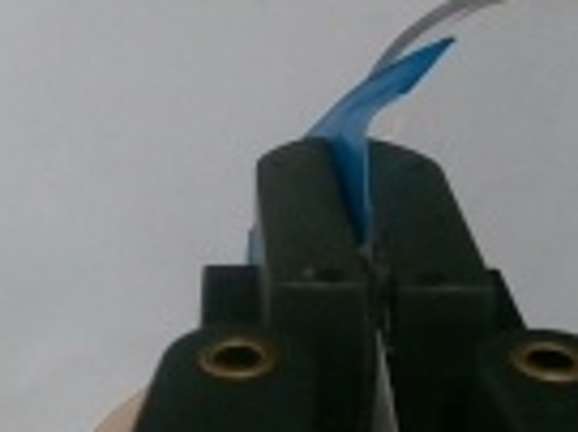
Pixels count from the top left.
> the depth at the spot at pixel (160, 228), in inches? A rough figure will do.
11 in
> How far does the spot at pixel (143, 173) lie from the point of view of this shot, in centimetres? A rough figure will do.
29 cm
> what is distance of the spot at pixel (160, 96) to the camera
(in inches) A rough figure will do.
12 in
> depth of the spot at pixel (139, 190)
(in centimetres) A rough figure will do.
29 cm
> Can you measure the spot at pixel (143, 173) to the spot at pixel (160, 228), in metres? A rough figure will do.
0.02 m
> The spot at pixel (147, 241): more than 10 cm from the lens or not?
Yep
